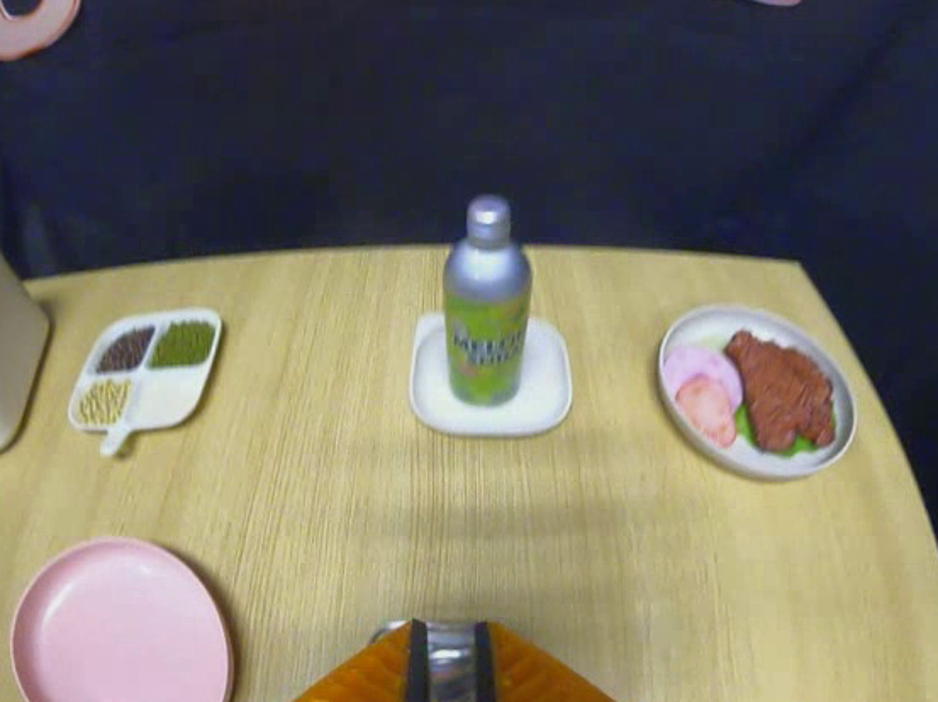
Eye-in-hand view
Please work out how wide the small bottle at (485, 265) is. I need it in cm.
Roughly 5.6 cm.
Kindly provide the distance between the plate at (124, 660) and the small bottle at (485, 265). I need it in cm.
Roughly 42.1 cm.
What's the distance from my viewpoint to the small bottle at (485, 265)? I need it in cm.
Roughly 34.6 cm.
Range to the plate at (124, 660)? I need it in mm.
Roughly 325 mm.
